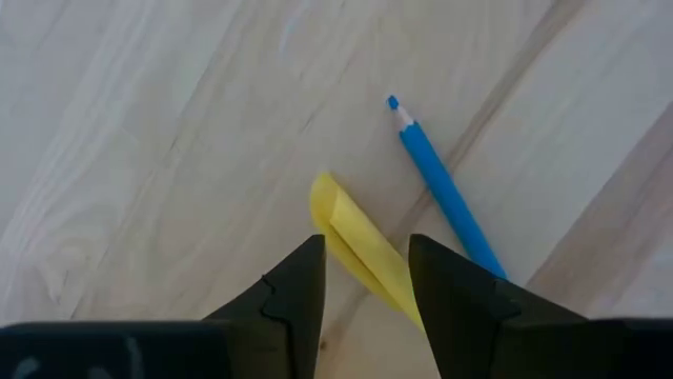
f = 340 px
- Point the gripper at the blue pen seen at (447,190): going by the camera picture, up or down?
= up
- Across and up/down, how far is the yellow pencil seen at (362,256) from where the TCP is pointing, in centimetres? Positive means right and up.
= (-0.2, -0.6)
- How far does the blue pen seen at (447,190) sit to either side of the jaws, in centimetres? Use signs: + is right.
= 2.6
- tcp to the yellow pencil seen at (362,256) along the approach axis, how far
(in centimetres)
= 0.8
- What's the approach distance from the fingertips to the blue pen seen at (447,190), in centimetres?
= 1.2
